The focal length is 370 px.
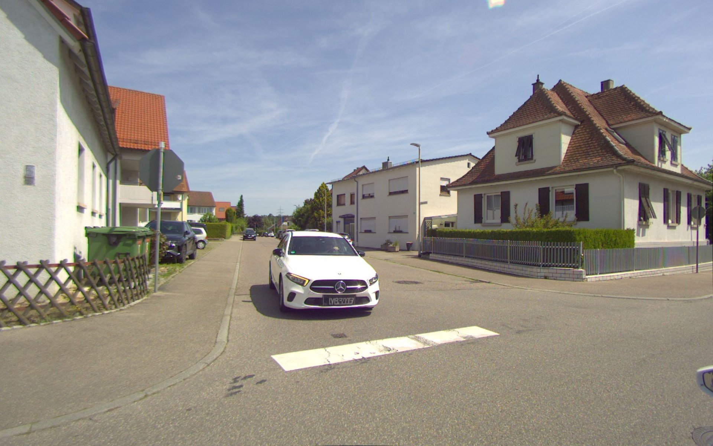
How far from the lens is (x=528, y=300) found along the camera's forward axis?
8000mm

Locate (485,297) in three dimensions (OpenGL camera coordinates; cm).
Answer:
(288, -158, -834)

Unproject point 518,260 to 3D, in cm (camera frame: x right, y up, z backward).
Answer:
(625, -132, -1434)

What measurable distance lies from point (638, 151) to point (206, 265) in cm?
2071

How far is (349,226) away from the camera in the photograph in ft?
131

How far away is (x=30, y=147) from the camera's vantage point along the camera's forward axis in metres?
6.13

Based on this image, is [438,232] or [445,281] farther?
[438,232]

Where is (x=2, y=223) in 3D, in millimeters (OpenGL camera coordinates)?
(-5825, 37, -5965)

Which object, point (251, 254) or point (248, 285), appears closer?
point (248, 285)

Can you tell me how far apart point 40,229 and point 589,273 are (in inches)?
572

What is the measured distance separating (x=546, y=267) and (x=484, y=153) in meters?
11.5

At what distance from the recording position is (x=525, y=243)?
13.4 m

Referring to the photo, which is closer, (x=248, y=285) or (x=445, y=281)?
(x=248, y=285)

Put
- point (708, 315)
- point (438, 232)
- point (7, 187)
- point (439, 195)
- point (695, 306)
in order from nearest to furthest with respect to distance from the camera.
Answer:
point (7, 187), point (708, 315), point (695, 306), point (438, 232), point (439, 195)

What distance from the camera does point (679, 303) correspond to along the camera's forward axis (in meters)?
8.07

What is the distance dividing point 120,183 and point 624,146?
2866cm

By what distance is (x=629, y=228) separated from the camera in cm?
1605

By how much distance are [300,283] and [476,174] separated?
18.0 m

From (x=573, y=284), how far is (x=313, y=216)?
4059 cm

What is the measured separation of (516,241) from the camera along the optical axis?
45.2ft

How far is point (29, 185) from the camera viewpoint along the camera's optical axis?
20.1 ft

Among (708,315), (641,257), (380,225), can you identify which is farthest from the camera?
(380,225)

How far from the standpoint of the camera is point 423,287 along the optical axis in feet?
30.9
